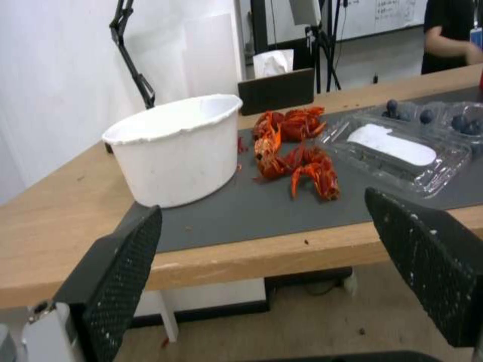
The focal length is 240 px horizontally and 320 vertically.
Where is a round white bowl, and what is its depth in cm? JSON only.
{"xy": [176, 148], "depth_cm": 32.7}
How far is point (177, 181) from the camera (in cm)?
34.9
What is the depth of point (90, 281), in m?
0.072
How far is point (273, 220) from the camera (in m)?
0.302
